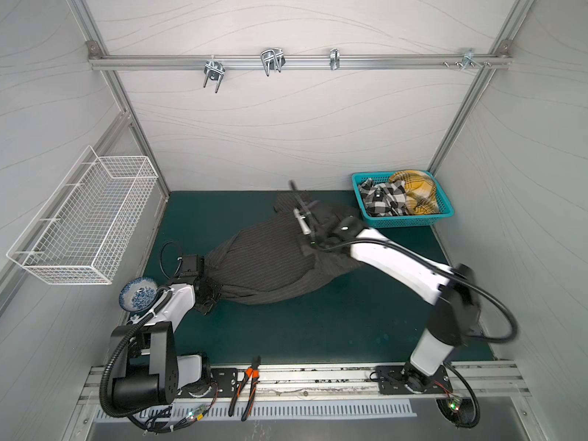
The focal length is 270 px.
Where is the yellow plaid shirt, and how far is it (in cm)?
(423, 199), 108.8 cm
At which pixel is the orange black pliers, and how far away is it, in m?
(253, 373), 0.759 m
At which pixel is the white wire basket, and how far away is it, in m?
(89, 222), 0.718 m
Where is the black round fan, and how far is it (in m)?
(460, 412), 0.736 m
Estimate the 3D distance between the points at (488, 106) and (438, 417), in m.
0.954
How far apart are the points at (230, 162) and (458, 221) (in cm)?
94.2
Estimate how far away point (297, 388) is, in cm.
74.8
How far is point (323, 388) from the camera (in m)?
0.747
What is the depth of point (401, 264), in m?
0.509
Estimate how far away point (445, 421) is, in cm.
69.7
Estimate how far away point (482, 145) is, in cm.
91.3
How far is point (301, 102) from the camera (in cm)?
94.6
